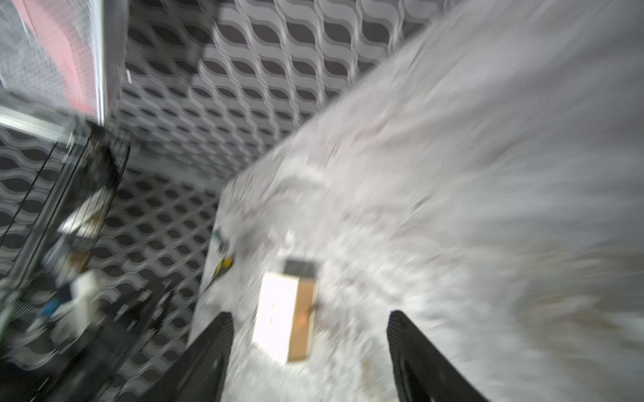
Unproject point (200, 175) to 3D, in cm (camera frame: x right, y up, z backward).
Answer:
(-40.3, 7.4, -81.3)

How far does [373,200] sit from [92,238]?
2.245 feet

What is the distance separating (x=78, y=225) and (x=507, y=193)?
0.795 m

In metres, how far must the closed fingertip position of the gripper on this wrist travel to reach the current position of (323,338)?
0.220

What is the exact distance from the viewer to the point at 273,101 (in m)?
0.503

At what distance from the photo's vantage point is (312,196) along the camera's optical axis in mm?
386

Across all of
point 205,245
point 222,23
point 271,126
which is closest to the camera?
point 222,23

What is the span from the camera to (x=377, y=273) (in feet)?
0.825

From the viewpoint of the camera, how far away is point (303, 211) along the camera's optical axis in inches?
15.46

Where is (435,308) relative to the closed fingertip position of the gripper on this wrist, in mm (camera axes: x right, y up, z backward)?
(108, -41, -103)

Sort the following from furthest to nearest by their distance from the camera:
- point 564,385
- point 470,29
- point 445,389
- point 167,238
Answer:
point 167,238 → point 470,29 → point 564,385 → point 445,389

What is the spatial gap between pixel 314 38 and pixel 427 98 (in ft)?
0.758

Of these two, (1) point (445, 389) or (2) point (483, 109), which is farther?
(2) point (483, 109)

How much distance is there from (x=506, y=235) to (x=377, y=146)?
0.559 feet

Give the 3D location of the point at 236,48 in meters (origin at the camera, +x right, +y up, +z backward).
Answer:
(-0.137, 0.251, -0.409)

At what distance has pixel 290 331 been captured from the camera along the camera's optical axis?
283mm

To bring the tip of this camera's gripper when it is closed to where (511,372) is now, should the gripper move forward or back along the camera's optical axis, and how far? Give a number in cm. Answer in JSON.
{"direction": "forward", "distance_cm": 5.8}

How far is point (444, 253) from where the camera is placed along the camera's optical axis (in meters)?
0.205

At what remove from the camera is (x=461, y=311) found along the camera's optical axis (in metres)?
0.184

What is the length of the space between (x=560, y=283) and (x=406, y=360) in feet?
0.469

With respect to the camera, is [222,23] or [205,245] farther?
[205,245]

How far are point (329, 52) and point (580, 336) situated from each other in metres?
0.436

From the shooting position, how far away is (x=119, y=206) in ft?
2.216

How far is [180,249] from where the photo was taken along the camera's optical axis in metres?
0.754

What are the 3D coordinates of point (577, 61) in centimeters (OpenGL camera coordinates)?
(20.4, 9.7, -17.2)

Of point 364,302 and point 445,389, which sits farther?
point 364,302

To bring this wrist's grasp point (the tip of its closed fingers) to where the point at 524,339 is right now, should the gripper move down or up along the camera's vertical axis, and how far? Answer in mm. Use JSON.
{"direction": "down", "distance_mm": 40}
